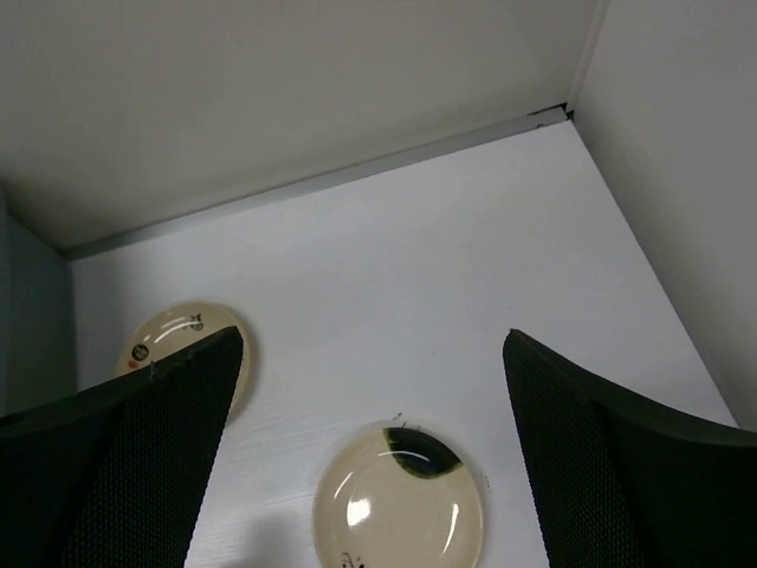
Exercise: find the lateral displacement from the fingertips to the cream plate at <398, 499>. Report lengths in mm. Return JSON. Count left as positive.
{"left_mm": -14}
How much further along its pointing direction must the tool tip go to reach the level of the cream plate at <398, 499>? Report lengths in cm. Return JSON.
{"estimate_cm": 3.8}
